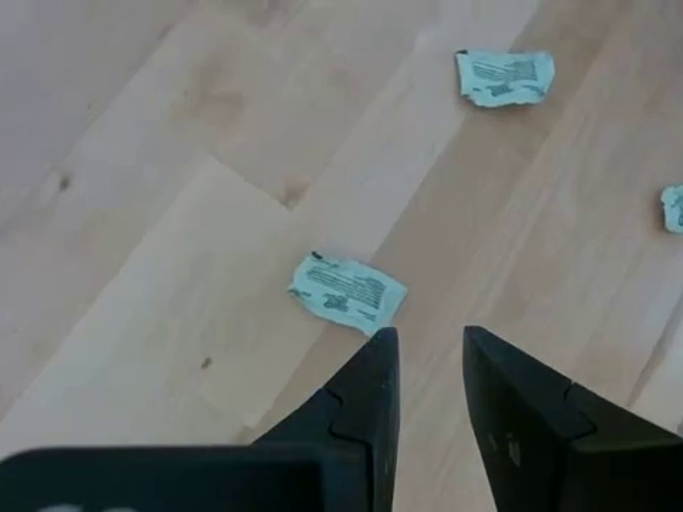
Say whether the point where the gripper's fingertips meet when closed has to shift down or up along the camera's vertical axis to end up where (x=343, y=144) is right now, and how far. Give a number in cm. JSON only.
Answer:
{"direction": "up", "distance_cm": 7.6}

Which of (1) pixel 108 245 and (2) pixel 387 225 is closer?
(1) pixel 108 245

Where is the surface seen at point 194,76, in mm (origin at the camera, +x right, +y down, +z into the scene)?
(-67, -83, 219)

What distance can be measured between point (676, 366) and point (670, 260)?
0.221 feet

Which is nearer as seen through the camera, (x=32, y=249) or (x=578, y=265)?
(x=32, y=249)

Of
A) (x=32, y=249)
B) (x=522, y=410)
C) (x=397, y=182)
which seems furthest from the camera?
(x=397, y=182)

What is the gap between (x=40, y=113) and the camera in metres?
0.21

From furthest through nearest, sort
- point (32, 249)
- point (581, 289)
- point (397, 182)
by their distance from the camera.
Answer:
point (581, 289), point (397, 182), point (32, 249)

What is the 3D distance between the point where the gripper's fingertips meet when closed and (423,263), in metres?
0.13

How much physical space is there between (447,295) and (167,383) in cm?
14.2

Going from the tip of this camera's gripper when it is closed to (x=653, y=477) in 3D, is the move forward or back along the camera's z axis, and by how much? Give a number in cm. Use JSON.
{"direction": "back", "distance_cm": 6.9}

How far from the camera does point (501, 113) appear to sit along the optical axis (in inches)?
9.94

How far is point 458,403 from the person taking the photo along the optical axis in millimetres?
241

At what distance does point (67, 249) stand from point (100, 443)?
0.08 m

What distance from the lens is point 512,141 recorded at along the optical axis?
0.25 m

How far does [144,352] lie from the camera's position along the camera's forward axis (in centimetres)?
21.1

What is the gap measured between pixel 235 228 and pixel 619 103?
0.795 ft

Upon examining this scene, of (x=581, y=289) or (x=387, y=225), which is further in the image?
(x=581, y=289)

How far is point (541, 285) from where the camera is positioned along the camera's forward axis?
0.832ft

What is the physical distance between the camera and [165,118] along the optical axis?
0.710 feet

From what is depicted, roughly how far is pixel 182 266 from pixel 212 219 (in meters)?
0.03

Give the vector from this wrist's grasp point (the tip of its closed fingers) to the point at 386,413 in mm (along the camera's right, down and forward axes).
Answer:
(-14, 4, -38)

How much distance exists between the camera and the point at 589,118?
266mm

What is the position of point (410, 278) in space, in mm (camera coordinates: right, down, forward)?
(36, 12, 238)

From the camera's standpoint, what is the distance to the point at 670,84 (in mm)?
280

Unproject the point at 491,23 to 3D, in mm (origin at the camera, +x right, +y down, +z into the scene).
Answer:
(85, -132, 254)

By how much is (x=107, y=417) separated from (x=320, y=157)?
0.15 metres
